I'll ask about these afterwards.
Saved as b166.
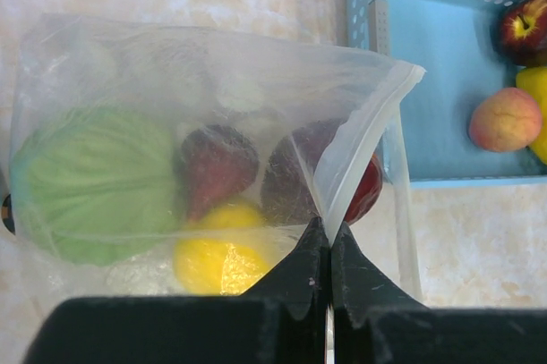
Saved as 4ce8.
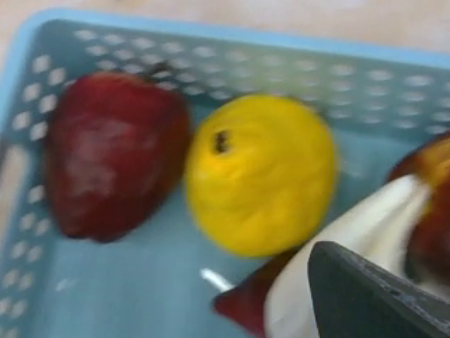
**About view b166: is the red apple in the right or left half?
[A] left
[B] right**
[B] right

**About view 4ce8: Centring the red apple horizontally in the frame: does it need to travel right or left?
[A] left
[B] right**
[B] right

